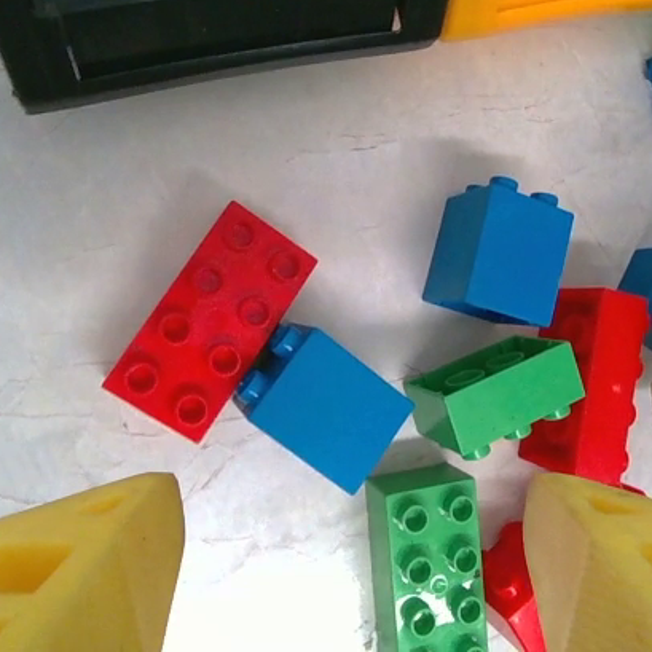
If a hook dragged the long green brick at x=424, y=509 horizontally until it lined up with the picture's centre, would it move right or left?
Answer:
Left.
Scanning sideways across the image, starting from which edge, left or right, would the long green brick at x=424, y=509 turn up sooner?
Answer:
Right.
